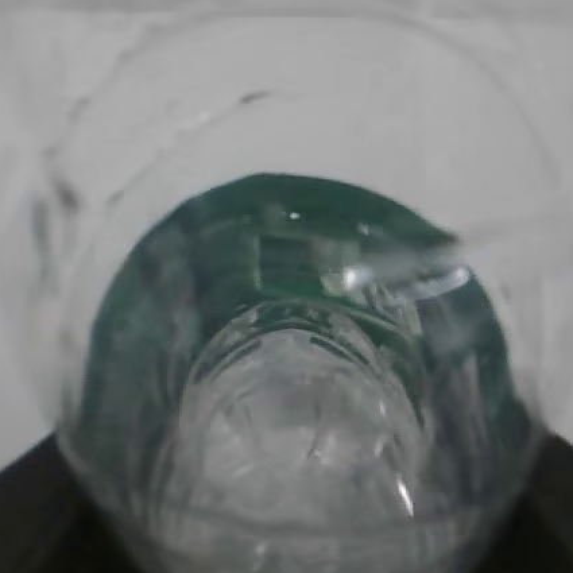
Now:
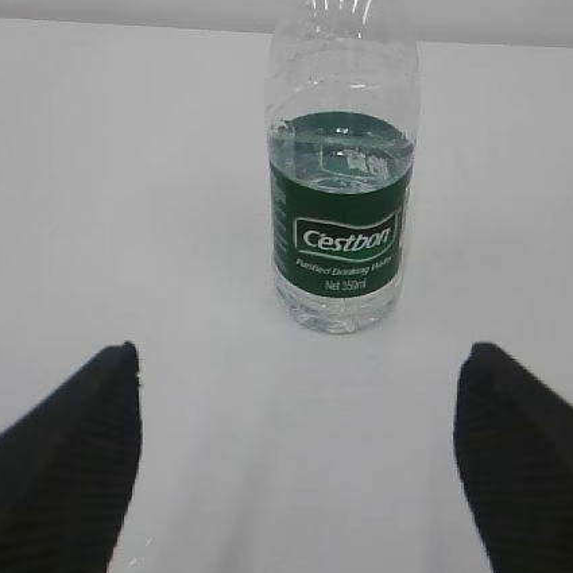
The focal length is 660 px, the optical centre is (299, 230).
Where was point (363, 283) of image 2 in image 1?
out of view
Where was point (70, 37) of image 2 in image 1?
out of view
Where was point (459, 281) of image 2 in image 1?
hidden
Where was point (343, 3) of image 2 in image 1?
out of view
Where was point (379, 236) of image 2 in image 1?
out of view
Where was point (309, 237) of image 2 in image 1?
out of view
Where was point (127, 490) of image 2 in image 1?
on the gripper
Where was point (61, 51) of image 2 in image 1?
out of view
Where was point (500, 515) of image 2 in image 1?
on the gripper
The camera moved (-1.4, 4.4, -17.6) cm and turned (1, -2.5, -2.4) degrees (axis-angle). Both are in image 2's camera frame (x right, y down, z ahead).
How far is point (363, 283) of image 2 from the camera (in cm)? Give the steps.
Same point in image 1: out of view, so can't triangulate
Depth ≈ 26.9 cm
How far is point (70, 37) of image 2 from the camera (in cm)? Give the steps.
Same point in image 1: out of view, so can't triangulate
Depth ≈ 56.5 cm
